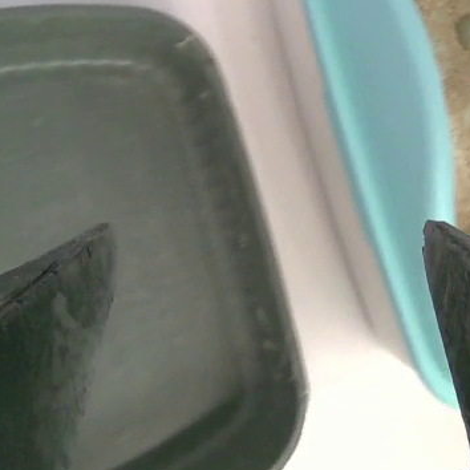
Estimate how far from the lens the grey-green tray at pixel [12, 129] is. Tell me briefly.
36.7 cm from the camera.
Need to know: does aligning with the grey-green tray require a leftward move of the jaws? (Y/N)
Y
